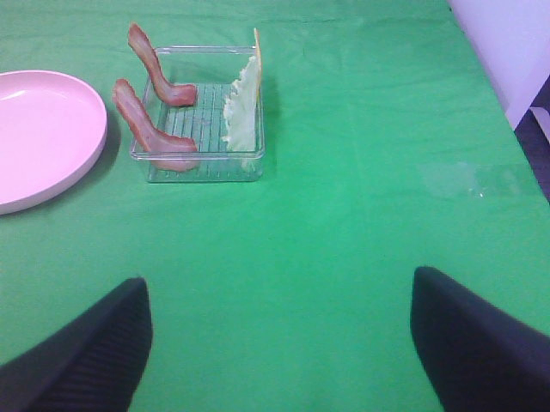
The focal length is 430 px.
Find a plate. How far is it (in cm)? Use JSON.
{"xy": [52, 112], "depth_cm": 51.0}
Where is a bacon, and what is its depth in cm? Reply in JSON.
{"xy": [174, 94], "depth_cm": 53.3}
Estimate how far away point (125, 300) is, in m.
0.101
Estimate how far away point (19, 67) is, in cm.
56.8
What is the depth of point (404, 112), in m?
0.547
